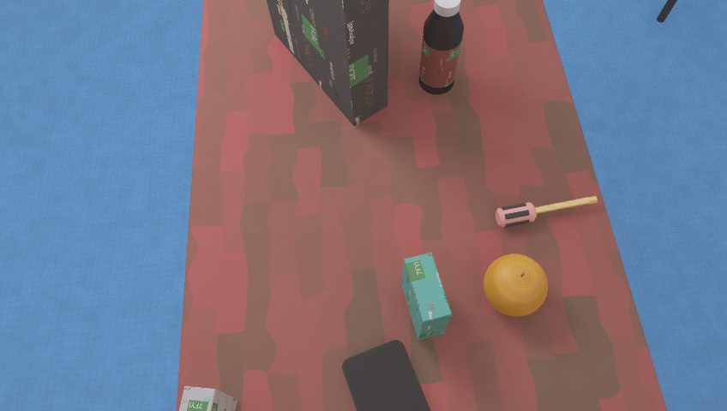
Say whether the surface at (429, 255) is located less than 89 centimetres from the camera that shot this. Reply YES or NO. YES.
What's the depth to the screwdriver at (531, 211) in cm? Just the number. 63.9
Which is farther out, the surface at (25, 245) or the bottle at (441, 47)? surface at (25, 245)
How far away from the viewer does the box at (425, 296) sit in cm? Just the number. 53.6
Depth-wise, the surface at (256, 357) or the surface at (23, 193): which comes first? surface at (256, 357)
What is the true 3D distance from the surface at (105, 321) to the box at (425, 296) in cm? Just the number. 132.5
Is the surface at (201, 372) located more distant from the camera compared to the surface at (174, 332)? Reply YES or NO. NO.
Work out how far the surface at (105, 321) is from the camera's viewpoint. [cm] Just the number. 156.2
